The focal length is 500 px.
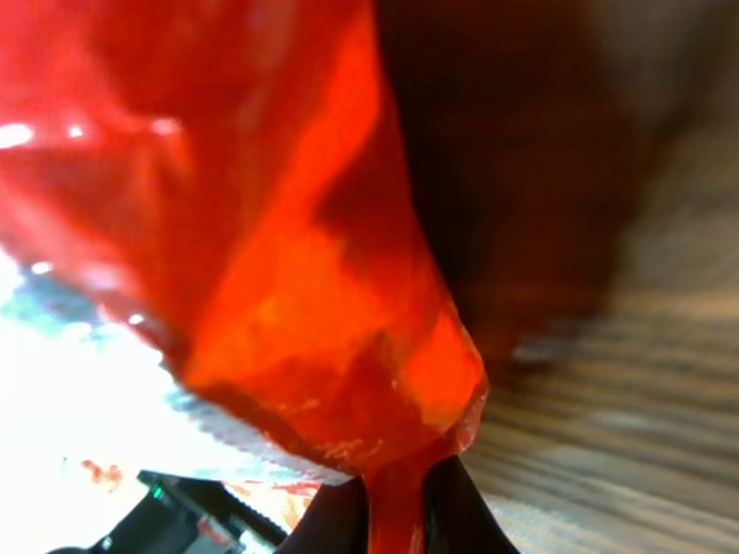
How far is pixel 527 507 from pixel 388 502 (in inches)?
1.68

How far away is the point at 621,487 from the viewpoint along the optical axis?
7.5 cm

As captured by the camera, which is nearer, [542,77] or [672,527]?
[542,77]

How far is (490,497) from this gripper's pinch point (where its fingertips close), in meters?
0.03

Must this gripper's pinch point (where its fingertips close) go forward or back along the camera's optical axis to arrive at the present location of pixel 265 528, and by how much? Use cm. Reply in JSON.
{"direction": "forward", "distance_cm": 28.2}

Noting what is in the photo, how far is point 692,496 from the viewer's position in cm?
6.5

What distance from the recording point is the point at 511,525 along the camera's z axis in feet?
0.37

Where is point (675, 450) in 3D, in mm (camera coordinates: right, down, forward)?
(40, 22, 62)

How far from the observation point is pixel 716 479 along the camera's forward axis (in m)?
0.06

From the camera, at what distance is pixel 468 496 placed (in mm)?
67

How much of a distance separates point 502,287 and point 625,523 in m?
0.05

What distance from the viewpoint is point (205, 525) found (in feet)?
1.36

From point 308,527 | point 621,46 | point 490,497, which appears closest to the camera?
point 621,46

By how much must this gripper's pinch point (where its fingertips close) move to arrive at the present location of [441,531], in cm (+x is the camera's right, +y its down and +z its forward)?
(0.3, -0.2, -3.2)

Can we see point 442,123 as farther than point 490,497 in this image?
No

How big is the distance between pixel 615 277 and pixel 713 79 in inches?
0.85

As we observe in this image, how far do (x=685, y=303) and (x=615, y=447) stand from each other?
0.104ft

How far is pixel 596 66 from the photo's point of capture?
3.8 centimetres

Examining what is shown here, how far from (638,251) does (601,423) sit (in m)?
0.03

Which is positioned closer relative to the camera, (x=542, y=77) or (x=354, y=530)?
(x=542, y=77)

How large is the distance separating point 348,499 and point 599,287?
0.04m

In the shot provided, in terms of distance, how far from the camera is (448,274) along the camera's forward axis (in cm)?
6.7

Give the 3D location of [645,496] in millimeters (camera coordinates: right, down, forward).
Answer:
(42, 33, 73)

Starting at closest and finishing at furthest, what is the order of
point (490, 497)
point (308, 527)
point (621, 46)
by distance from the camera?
1. point (621, 46)
2. point (308, 527)
3. point (490, 497)

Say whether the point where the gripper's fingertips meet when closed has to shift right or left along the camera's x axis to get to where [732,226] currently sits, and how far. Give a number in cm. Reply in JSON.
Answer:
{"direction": "right", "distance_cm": 2.4}

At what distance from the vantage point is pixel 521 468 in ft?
0.30

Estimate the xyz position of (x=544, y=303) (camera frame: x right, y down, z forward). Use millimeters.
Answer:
(21, 3, 59)
